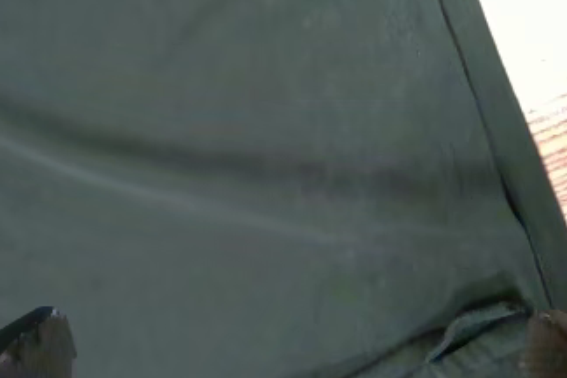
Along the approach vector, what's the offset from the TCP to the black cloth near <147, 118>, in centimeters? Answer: 18.5 centimeters.
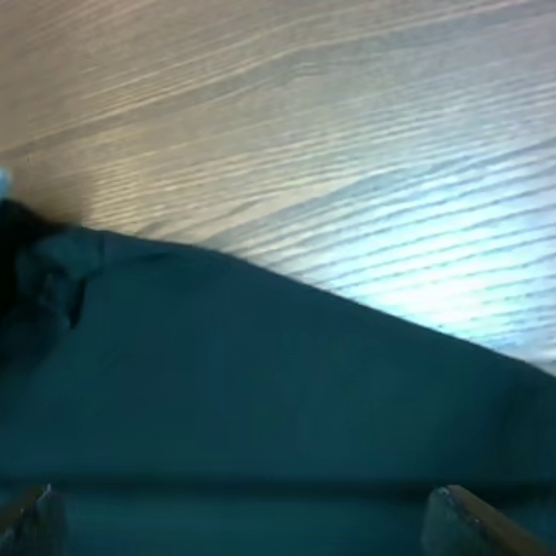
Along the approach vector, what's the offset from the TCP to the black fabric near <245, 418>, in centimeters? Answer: 24.3 centimeters.
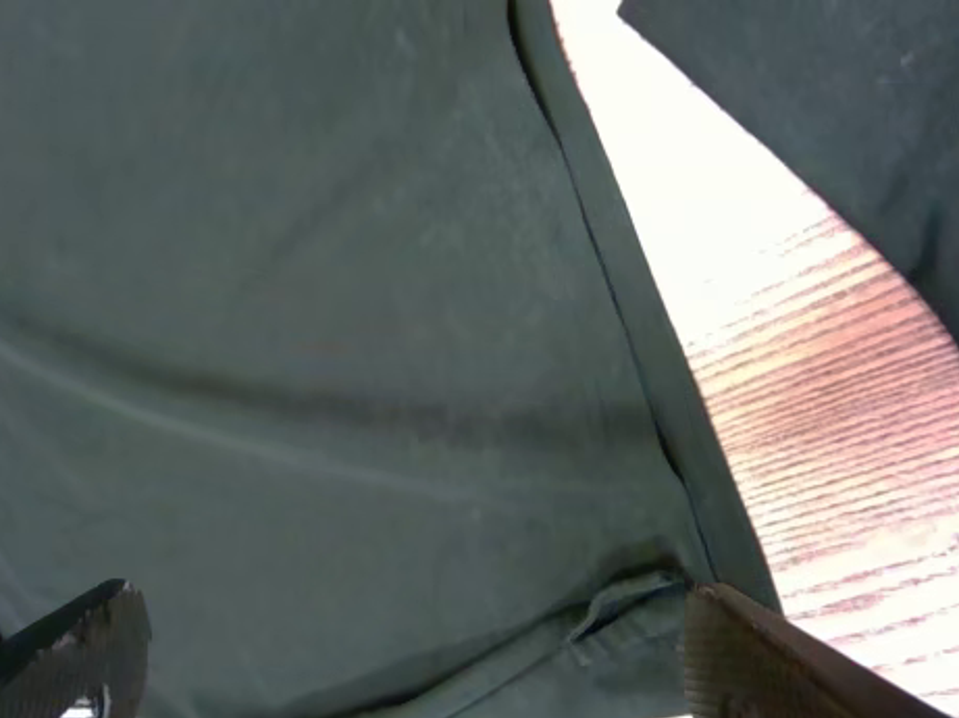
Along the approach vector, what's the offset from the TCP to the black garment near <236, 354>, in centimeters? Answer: 18.5 centimeters.
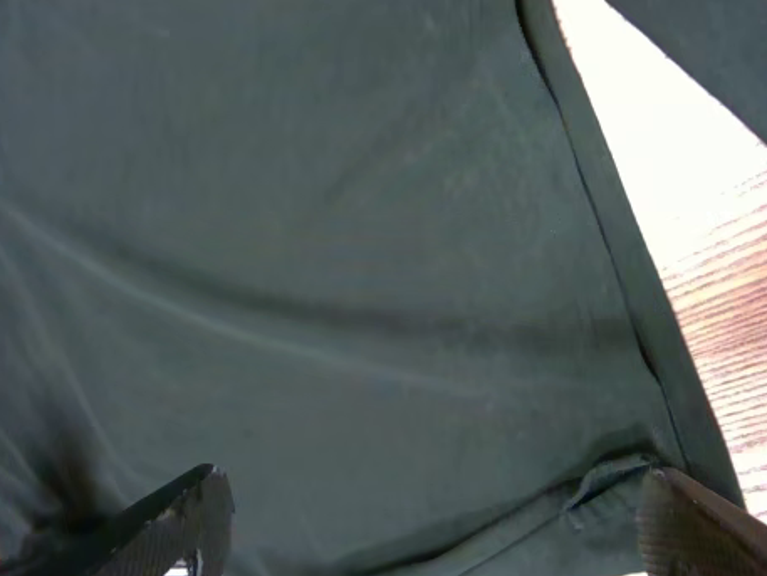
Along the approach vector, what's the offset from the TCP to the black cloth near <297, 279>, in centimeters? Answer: 18.5 centimeters.
